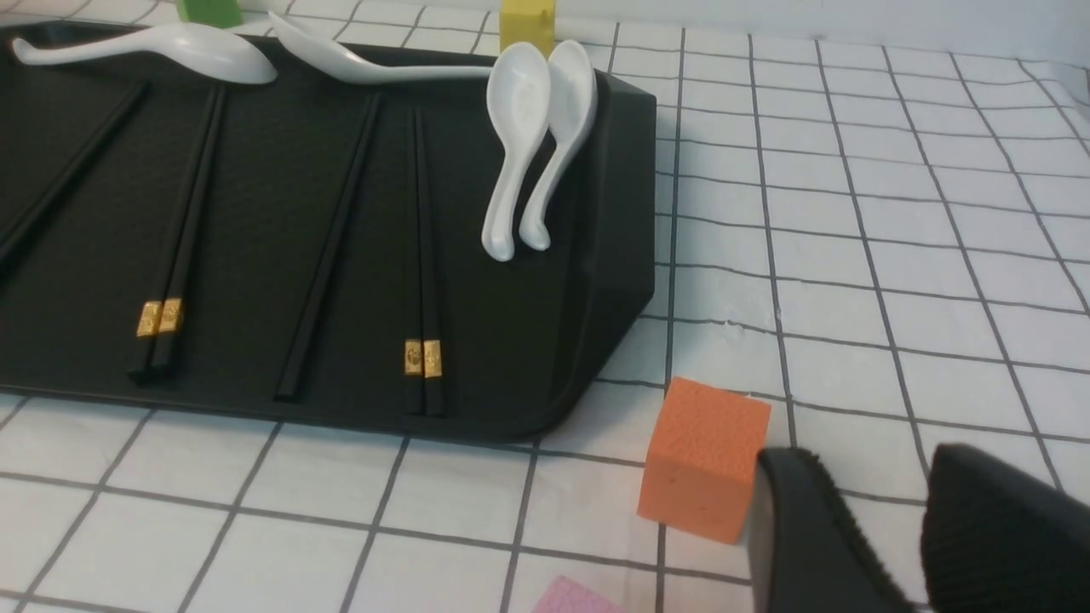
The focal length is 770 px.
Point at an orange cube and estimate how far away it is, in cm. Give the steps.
Position in the image: (702, 456)
Edge pixels: (683, 531), (723, 390)
Size in pixels = √((723 − 683)² + (531 − 390)²) = 147 px
Actual size ≈ 5.0 cm
Distance = focal length × actual size / size in pixels = 770 × 5.0 / 147 = 26.2 cm
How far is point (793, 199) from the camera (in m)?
0.425
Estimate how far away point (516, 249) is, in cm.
36.9
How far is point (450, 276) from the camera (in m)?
0.355
